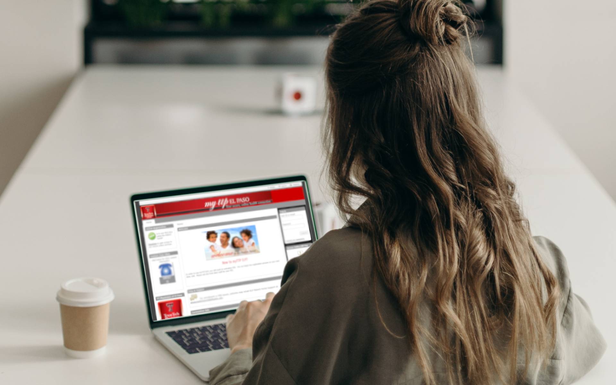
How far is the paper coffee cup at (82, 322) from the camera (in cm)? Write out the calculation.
Edge pixels: (85, 277), (85, 357)
Physical size ~ 12.9 cm
Size in pixels = 357 - 277 = 80 px
Focal length ~ 1520 px
Depth = focal length * physical size / size in pixels = 1520 * 12.9 / 80 = 245.1 cm
